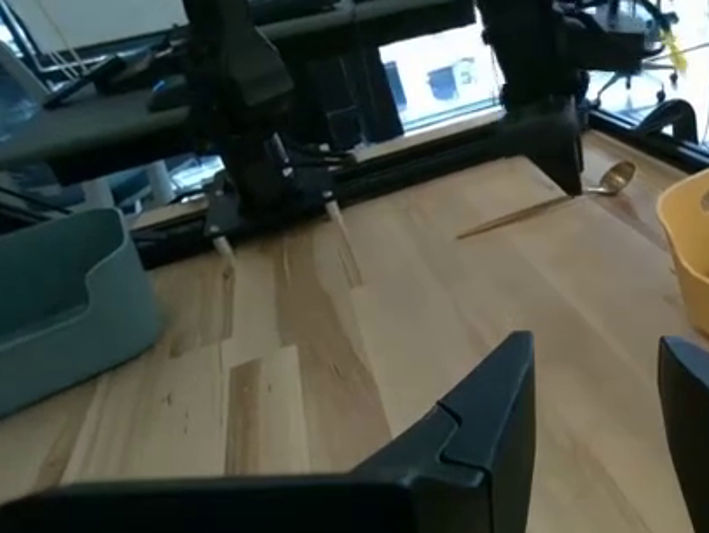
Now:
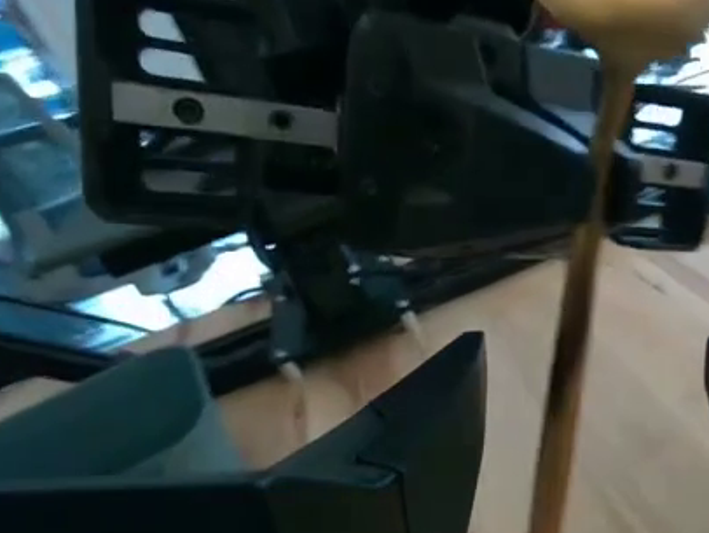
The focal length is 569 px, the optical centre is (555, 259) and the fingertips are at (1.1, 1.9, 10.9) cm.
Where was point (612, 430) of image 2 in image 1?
[488, 284]
